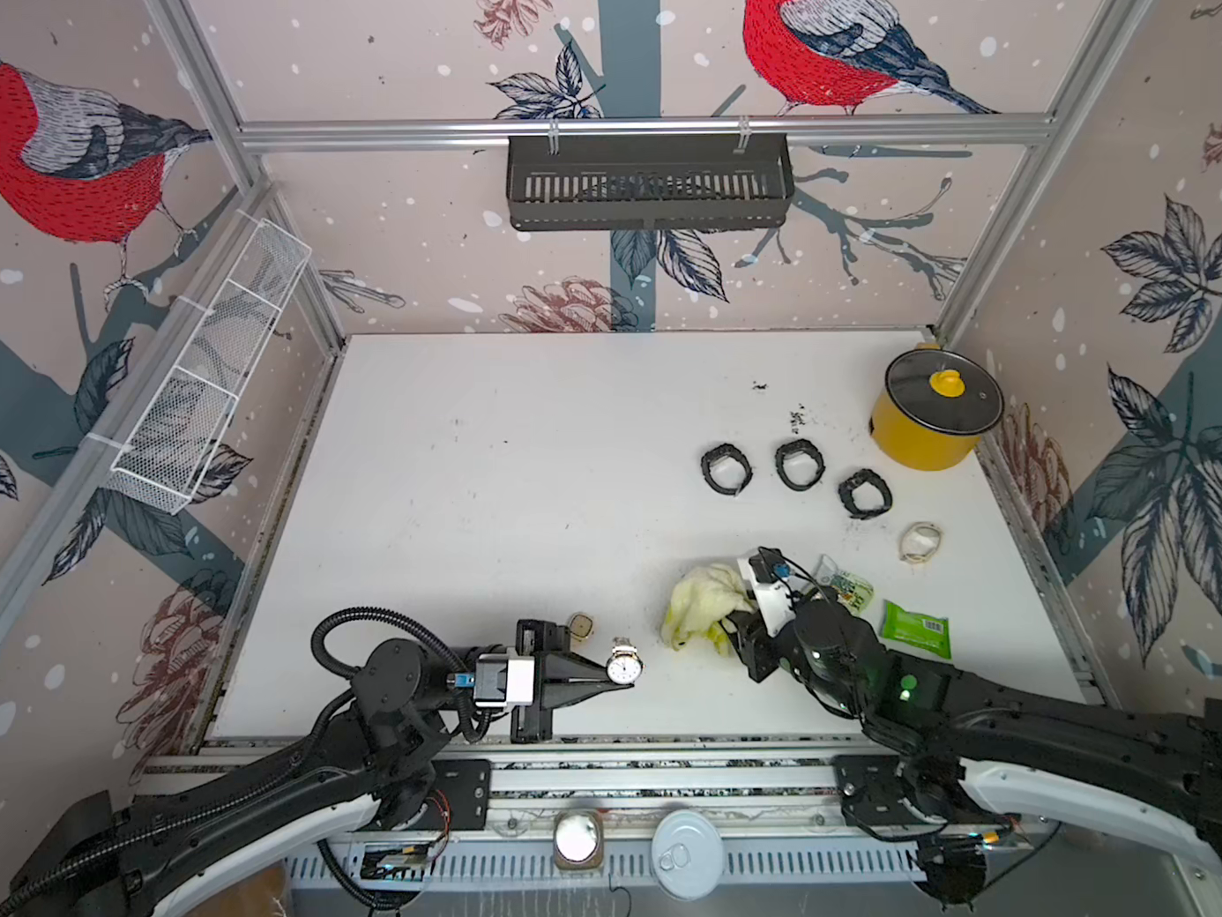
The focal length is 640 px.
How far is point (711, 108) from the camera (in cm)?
96.4
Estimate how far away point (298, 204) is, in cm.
105.1
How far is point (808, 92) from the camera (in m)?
0.94
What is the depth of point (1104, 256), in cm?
84.2
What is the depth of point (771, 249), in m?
1.15
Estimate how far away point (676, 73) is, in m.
0.92
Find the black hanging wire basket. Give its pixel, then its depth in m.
(597, 183), 1.083 m
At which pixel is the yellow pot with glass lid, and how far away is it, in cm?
(931, 406), 98.5 cm
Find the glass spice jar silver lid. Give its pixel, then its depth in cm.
(578, 831), 63.5 cm
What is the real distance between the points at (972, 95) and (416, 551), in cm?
105.7
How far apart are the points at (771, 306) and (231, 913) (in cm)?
113.9
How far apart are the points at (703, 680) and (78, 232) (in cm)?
90.6
